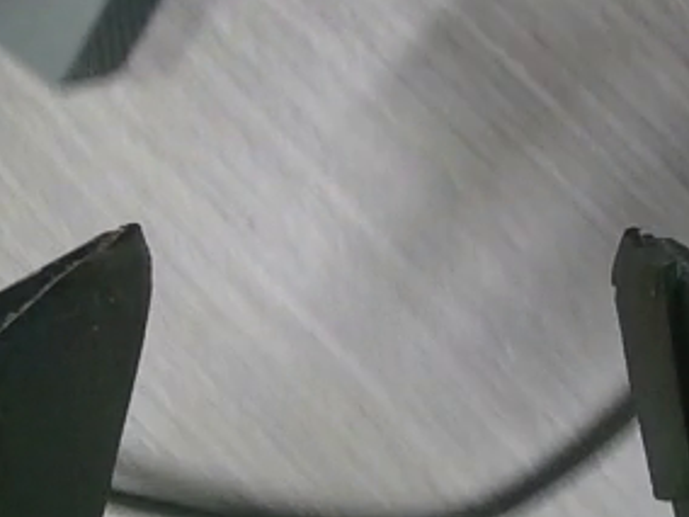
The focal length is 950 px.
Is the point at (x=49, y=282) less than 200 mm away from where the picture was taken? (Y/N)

Y

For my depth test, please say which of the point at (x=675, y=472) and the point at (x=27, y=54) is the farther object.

The point at (x=27, y=54)

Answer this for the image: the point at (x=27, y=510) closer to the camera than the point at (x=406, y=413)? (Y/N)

Y

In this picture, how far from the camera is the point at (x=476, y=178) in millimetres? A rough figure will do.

221 mm

